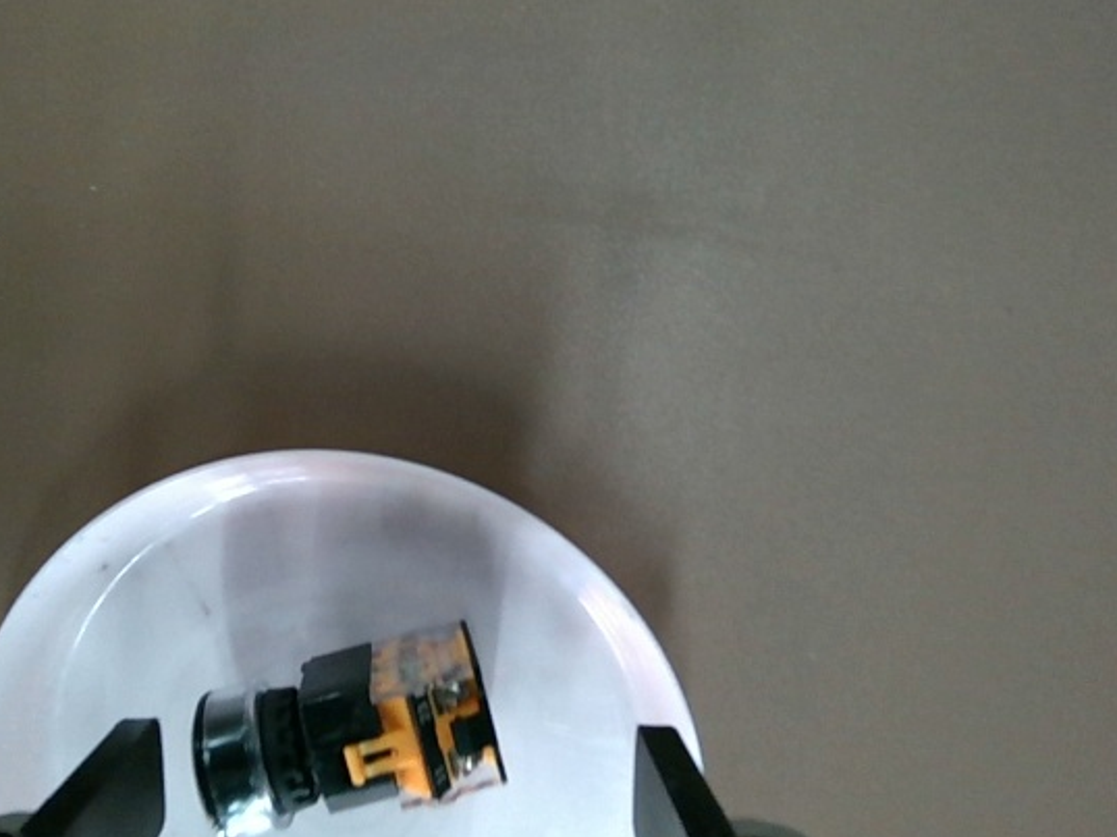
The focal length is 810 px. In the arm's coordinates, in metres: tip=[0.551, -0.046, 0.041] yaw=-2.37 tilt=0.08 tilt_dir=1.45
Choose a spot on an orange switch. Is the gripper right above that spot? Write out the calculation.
Orange switch: pixel (345, 732)
Where the gripper would land: (409, 732)
Error right in the image ≈ -0.014 m
Error up in the image ≈ 0.000 m
Image right, in the arm's axes = (cos(yaw), sin(yaw)) = (cos(-2.37), sin(-2.37)) = (-0.717, -0.697)
Image up, in the arm's axes = (-sin(yaw), cos(yaw)) = (0.697, -0.717)
Move = error right × image right + error up × image up = -0.014 × (-0.717, -0.697) + 0.000 × (0.697, -0.717) = (0.010, 0.010) m
New position = tip + move = (0.551, -0.046) + (0.010, 0.010) = (0.561, -0.036) m
Distance to move = √(0.010² + 0.010²) = 0.014 m
Lined up (within 0.02 m)? 0.014 < 0.02, so yes
